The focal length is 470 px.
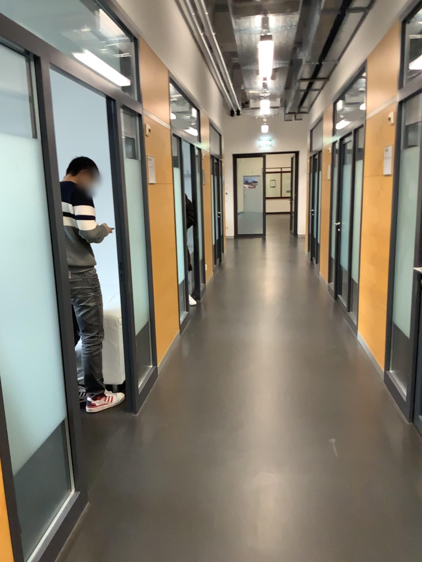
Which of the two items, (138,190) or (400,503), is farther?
(138,190)

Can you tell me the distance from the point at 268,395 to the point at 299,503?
47.3 inches

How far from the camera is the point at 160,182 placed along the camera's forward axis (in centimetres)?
387

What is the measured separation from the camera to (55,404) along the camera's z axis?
203cm

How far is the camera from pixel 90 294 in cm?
311

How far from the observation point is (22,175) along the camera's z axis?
1744mm

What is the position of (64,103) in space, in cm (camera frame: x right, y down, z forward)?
(-122, -143, 389)

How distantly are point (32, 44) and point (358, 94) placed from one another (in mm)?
3813

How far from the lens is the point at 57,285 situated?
2061 millimetres

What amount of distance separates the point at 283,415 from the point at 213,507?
1028 mm

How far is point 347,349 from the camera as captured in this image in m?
4.39

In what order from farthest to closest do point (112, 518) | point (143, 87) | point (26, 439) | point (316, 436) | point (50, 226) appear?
point (143, 87) > point (316, 436) > point (112, 518) > point (50, 226) > point (26, 439)

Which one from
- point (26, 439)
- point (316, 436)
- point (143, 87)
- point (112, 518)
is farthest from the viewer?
point (143, 87)

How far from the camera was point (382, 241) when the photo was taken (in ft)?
11.7

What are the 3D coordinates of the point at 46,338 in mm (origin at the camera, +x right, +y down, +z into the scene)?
(-685, 265, 1951)

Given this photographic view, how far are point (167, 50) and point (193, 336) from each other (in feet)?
9.05

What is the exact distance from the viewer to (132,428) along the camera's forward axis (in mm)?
3027

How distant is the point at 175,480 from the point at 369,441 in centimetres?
119

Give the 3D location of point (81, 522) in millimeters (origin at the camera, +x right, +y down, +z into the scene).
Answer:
(-603, 1162, 2188)

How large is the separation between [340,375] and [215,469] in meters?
1.62

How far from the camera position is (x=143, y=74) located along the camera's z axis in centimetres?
361

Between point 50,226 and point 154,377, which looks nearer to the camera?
point 50,226

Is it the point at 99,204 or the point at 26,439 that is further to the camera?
the point at 99,204
